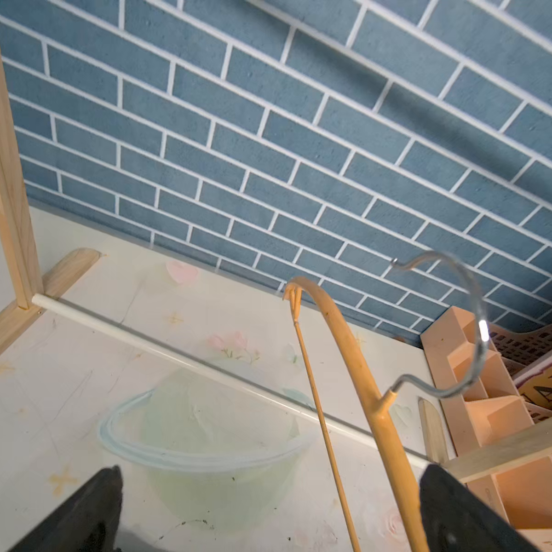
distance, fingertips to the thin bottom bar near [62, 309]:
385 mm
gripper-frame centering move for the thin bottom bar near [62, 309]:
254 mm to the left, 97 mm down
